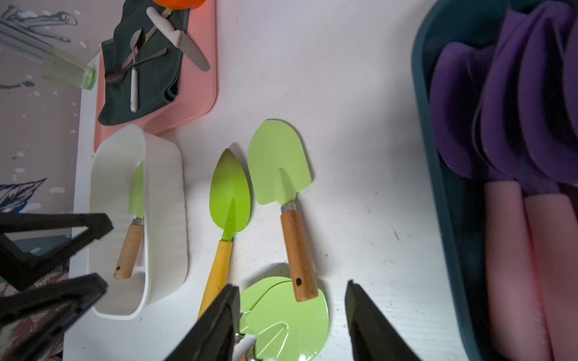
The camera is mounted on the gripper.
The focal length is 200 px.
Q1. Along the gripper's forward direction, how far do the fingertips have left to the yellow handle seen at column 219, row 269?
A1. About 11.5 centimeters, forward only.

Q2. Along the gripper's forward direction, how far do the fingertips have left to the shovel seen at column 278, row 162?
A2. About 16.7 centimeters, forward only.

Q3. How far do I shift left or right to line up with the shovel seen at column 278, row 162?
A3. 1.5 centimeters left to line up with the shovel seen at column 278, row 162.

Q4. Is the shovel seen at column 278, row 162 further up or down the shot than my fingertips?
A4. In the shot, the shovel seen at column 278, row 162 appears further up.

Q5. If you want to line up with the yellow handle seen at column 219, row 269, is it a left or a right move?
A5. The answer is left.

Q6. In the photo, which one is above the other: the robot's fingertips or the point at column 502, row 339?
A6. In the photo, the robot's fingertips are above the point at column 502, row 339.

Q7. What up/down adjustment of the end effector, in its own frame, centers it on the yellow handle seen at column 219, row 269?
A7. In the end effector's frame, the vertical correction needed to align with the yellow handle seen at column 219, row 269 is 12.0 centimeters down.

